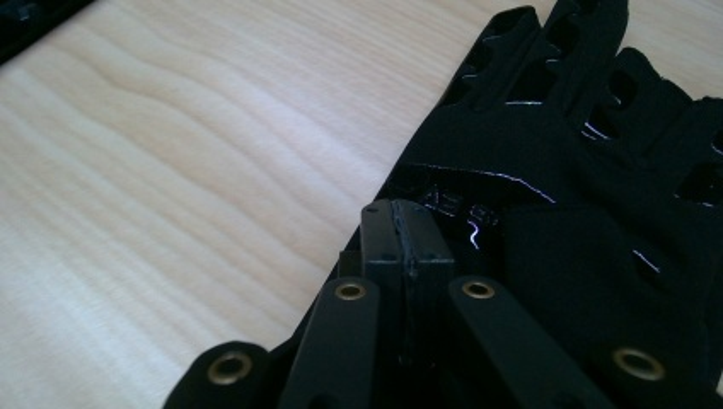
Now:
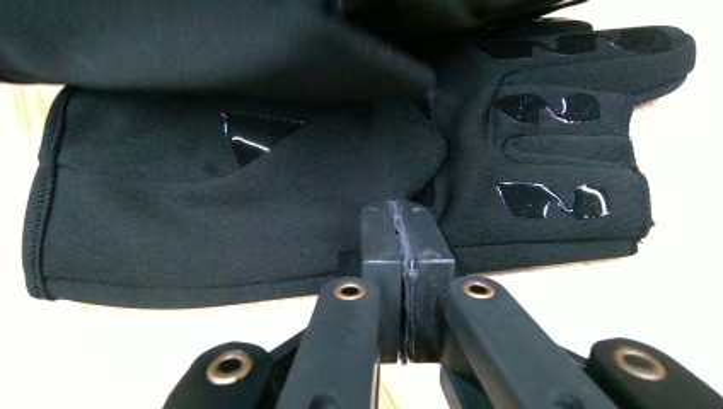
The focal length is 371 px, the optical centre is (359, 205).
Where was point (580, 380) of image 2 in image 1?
on the gripper
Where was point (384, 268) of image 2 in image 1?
moved
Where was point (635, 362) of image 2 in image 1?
on the gripper
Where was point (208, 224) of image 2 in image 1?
out of view
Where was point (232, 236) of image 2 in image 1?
out of view
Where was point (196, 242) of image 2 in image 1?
out of view
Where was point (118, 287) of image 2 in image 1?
out of view
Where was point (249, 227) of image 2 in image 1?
out of view
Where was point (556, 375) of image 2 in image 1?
on the gripper
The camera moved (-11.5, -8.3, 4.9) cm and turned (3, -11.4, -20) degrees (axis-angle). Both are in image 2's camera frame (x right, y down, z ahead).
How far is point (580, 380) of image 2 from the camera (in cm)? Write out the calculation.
Same point in image 1: it moves with the camera, so can't triangulate
Depth ~ 4.8 cm
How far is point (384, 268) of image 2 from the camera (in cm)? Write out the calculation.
Same point in image 1: it moved, so can't triangulate
Depth ~ 7.4 cm
